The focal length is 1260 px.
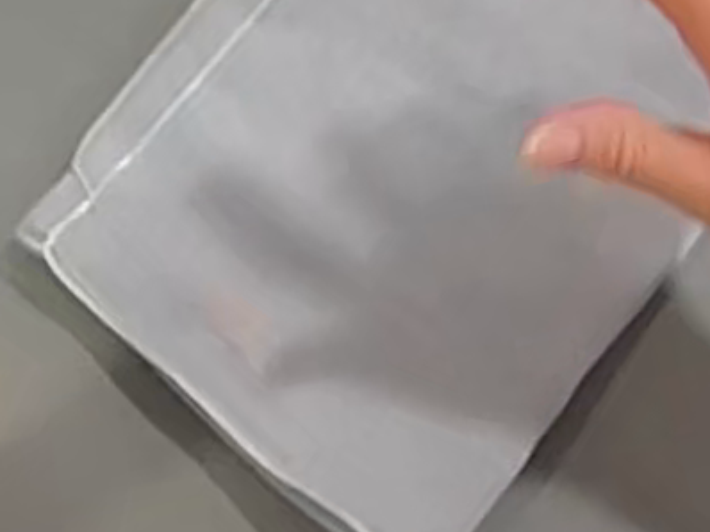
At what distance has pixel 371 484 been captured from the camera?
16.73 inches

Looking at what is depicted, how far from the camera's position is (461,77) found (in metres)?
0.47

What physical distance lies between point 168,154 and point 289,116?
0.05 meters

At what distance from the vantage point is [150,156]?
0.47 metres

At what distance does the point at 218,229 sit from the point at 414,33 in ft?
0.34

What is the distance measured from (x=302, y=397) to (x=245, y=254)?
0.06m

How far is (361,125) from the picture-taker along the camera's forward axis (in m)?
0.47

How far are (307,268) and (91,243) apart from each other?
77 millimetres

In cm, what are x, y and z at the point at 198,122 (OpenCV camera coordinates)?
(-5.8, -5.4, 47.1)

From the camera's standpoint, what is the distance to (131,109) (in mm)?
469

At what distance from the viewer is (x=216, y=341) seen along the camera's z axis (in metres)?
0.45

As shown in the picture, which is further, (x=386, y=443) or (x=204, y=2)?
(x=204, y=2)

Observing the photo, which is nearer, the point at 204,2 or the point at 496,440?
the point at 496,440

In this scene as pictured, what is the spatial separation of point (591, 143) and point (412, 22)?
0.17 meters

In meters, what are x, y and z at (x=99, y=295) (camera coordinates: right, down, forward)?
(-0.090, 0.010, 0.449)

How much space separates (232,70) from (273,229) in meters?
0.06

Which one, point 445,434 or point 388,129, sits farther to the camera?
point 388,129

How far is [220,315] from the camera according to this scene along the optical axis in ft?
1.48

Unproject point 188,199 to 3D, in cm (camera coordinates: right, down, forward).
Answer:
(-6.1, -2.5, 46.5)

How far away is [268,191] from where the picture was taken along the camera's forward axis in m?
0.47

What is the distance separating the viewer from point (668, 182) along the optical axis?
1.069 ft
